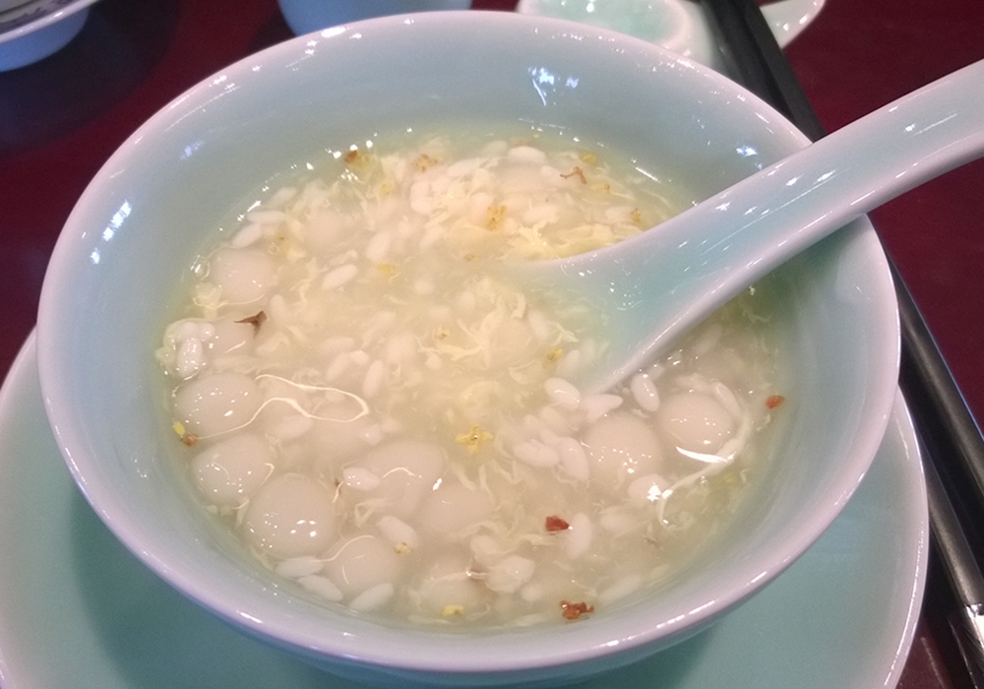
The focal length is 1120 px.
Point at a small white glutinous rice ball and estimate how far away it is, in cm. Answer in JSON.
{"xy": [402, 473], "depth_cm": 14.8}
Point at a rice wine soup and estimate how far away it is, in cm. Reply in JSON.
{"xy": [452, 385], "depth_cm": 15.8}
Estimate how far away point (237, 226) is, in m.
0.17
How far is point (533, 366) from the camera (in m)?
0.16
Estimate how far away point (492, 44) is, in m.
0.17
